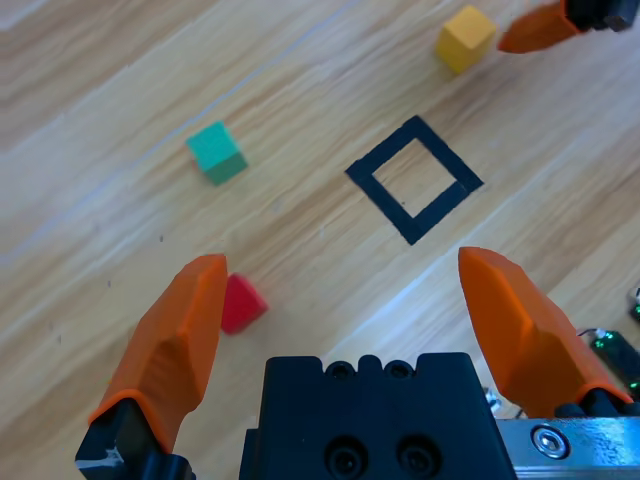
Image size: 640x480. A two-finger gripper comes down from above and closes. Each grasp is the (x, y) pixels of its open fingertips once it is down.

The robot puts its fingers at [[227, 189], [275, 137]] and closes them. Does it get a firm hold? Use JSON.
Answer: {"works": false, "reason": "slips"}

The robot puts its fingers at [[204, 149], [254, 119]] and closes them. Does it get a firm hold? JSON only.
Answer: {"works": false, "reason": "finger_hits_object"}

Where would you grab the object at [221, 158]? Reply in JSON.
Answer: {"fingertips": [[194, 174], [246, 143]]}

